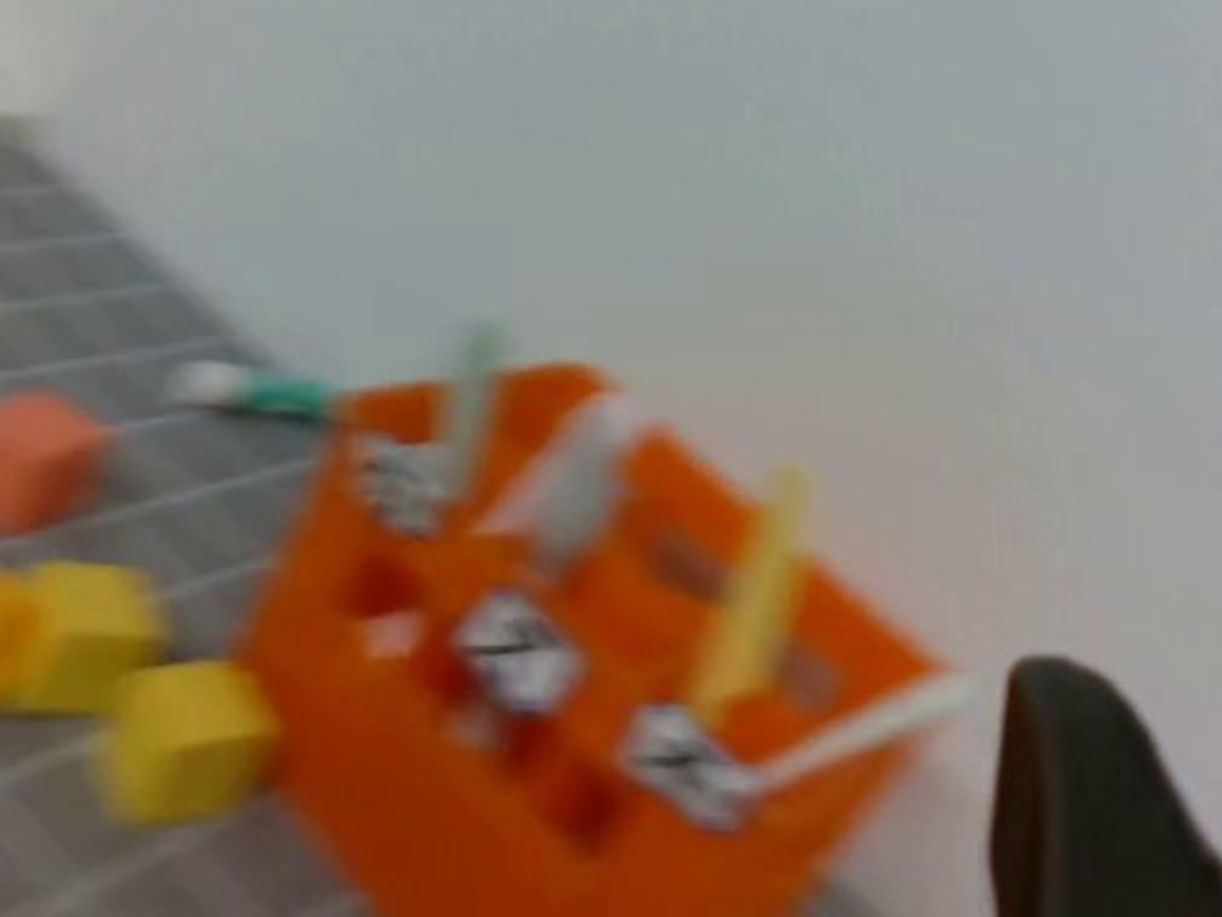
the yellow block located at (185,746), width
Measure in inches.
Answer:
2.2 in
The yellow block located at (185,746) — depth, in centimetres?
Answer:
45.1 cm
